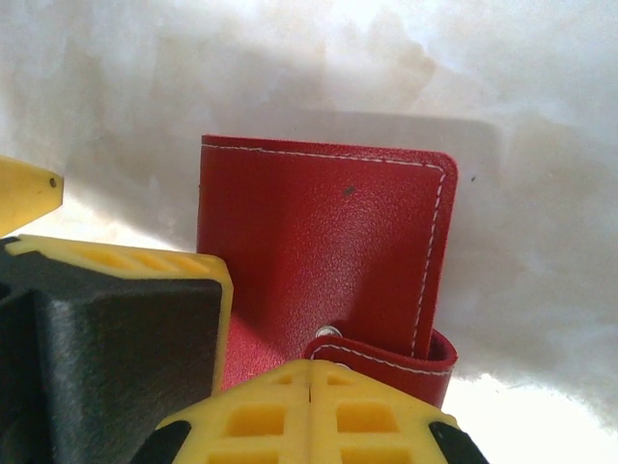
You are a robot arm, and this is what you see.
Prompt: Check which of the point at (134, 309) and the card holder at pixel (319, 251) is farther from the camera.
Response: card holder at pixel (319, 251)

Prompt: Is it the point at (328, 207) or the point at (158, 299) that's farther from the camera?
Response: point at (328, 207)

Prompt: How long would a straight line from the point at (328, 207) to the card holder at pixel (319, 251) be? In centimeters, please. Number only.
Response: 1.3

